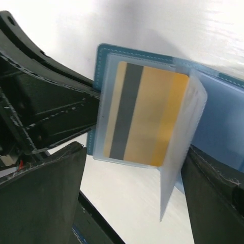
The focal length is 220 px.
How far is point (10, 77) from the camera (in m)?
0.151
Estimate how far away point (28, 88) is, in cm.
15.8
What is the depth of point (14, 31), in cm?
16.2
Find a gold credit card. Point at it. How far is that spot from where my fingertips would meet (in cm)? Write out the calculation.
Where the fingertips would meet: pixel (131, 148), depth ≈ 14.9 cm
Gold credit card: pixel (140, 107), depth ≈ 14.9 cm
Ahead = object depth - fingertip depth = 14.9 - 14.9 = 0.0 cm
Right of the fingertips ≈ 0.6 cm
Down from the fingertips ≈ -2.8 cm
Distance = √(ahead² + right² + down²) = √(0.0² + 0.6² + (-2.8)²) = 2.9 cm
